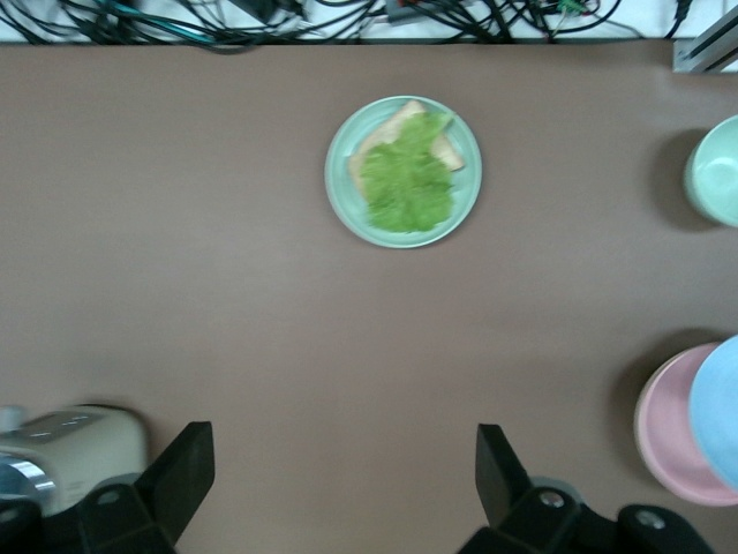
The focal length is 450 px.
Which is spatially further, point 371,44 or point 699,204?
point 371,44

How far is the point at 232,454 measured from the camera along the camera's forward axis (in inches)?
24.45

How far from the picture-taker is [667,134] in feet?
1.890

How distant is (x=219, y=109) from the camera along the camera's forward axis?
2.036ft

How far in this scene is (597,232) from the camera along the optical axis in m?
0.583

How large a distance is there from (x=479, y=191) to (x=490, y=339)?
0.198 metres

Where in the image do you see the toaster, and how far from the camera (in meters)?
[69, 443], 0.512 meters

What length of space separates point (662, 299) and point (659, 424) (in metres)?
0.157

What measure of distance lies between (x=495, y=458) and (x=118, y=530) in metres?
0.094

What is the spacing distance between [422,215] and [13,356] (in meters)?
0.622

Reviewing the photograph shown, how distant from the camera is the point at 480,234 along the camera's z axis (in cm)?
59.4

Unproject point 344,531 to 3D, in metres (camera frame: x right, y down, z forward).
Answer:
(-0.039, 0.342, 0.609)

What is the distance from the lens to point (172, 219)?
2.055ft

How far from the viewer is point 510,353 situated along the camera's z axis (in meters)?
0.592

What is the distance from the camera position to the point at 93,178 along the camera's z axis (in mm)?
635

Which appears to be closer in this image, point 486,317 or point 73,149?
point 486,317

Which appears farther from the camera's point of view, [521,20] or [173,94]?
[173,94]

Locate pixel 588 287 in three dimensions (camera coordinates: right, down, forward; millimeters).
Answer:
(284, 8, 584)
